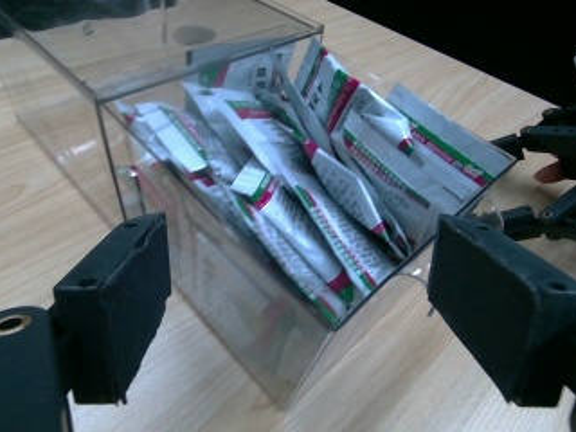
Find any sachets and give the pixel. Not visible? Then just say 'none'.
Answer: (305, 189)
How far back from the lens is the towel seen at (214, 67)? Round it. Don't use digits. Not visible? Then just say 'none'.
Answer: none
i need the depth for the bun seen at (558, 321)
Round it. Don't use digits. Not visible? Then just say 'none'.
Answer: none
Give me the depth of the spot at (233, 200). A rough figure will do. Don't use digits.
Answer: One hundred forty-three millimetres
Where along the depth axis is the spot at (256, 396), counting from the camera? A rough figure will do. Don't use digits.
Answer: One hundred ninety-eight millimetres
